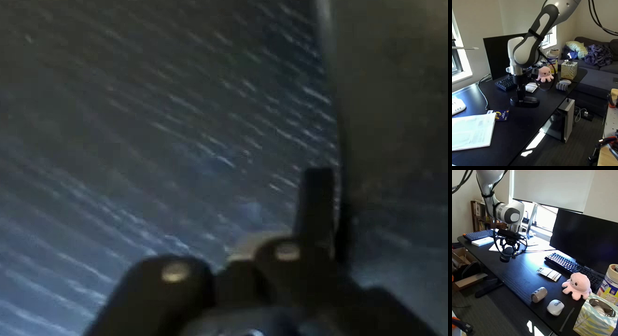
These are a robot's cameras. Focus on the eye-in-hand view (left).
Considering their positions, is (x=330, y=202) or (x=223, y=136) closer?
(x=330, y=202)

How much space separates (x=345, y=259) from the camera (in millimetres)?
149

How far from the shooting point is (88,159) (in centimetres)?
23.9

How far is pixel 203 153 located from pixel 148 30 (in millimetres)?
45

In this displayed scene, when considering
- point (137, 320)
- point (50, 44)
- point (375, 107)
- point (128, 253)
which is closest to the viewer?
point (137, 320)

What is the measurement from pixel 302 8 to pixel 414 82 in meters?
0.092

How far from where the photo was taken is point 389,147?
0.139 m

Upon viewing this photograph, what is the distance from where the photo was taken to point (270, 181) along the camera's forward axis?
9.45 inches

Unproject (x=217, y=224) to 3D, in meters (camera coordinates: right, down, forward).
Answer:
(-0.002, 0.020, 0.246)

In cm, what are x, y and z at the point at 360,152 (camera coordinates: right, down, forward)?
(2.8, -0.3, 14.1)

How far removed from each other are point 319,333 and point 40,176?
0.530 feet

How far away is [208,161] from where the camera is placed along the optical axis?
23.8cm

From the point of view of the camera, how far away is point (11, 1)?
0.725 feet

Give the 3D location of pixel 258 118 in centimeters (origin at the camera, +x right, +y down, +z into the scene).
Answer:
(1.2, -1.7, 23.2)

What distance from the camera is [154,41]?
224 mm

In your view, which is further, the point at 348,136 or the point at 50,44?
the point at 50,44

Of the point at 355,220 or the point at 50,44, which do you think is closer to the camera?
the point at 355,220

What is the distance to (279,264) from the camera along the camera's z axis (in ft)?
0.390

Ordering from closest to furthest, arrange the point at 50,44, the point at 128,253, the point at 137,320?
1. the point at 137,320
2. the point at 50,44
3. the point at 128,253

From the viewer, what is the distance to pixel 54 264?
0.253 meters

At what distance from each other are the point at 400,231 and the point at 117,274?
5.32 inches

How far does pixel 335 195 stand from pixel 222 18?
3.72 inches

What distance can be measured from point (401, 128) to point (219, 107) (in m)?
0.102
